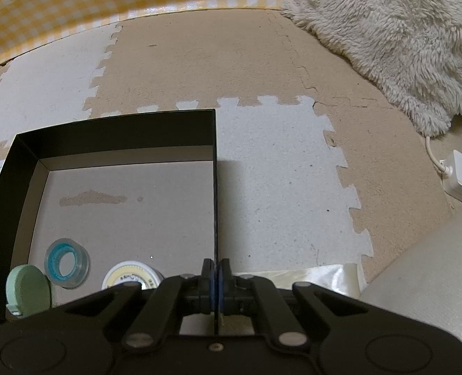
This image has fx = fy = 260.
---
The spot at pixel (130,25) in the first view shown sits 0.402 metres from the camera.
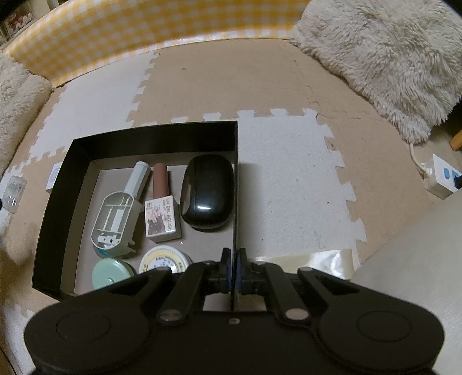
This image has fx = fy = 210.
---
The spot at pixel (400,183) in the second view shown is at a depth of 0.230 metres.
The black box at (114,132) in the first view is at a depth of 0.205 metres.
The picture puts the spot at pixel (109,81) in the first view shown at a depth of 0.317 metres.
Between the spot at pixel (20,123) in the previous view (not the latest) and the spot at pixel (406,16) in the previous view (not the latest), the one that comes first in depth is the spot at pixel (406,16) in the previous view (not the latest).
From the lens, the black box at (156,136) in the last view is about 0.204 metres away.
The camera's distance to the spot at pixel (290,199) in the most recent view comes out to 0.227 metres.
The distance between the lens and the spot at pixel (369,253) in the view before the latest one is 0.212 metres.
